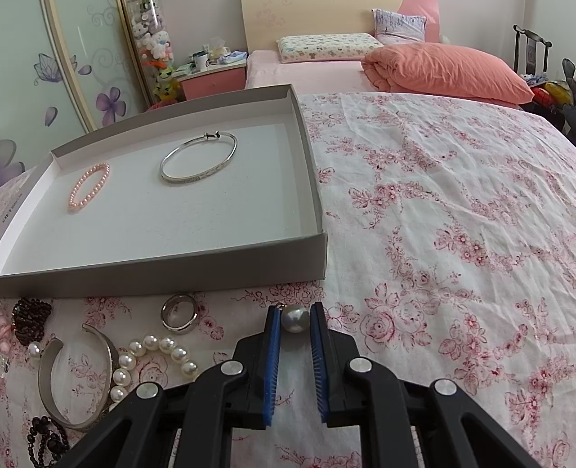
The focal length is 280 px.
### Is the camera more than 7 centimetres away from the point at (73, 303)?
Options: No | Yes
Yes

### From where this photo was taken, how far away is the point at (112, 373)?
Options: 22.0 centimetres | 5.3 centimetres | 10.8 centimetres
10.8 centimetres

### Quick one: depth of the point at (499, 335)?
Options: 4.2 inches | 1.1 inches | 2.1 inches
4.2 inches

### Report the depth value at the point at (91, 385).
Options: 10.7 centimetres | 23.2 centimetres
10.7 centimetres

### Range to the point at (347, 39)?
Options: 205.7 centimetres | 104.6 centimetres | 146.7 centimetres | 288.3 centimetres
146.7 centimetres

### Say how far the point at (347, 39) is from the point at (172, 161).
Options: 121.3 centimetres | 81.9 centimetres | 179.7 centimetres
179.7 centimetres

